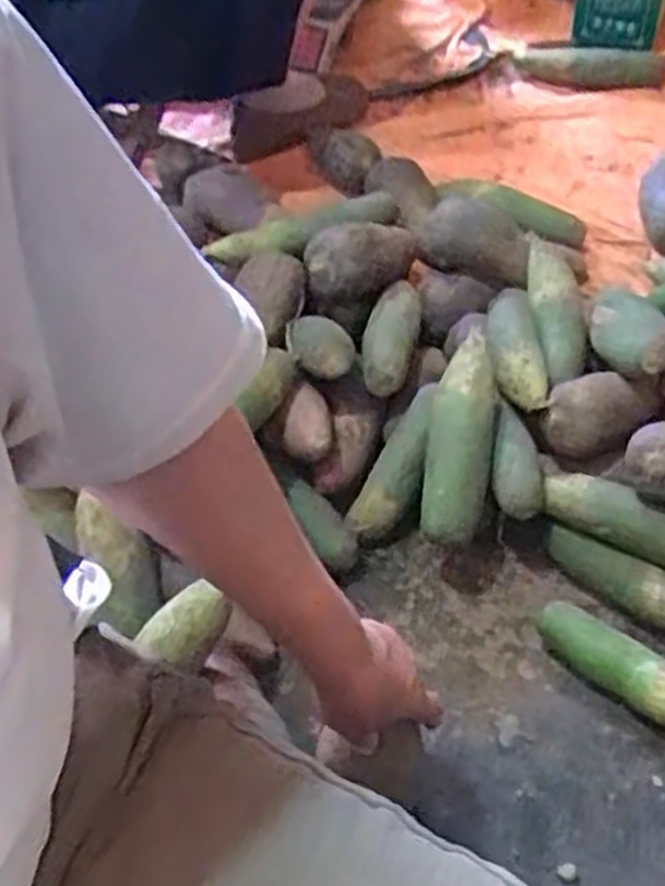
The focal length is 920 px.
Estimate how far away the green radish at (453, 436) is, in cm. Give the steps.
Endpoints: (475, 326), (451, 545)
Real size ~ 20.2 cm
Size in the image = sqrt((475 - 451)**2 + (545 - 326)**2) = 220 px
Depth = focal length * real size / size in the image = 920 * 20.2 / 220 = 84.5 cm
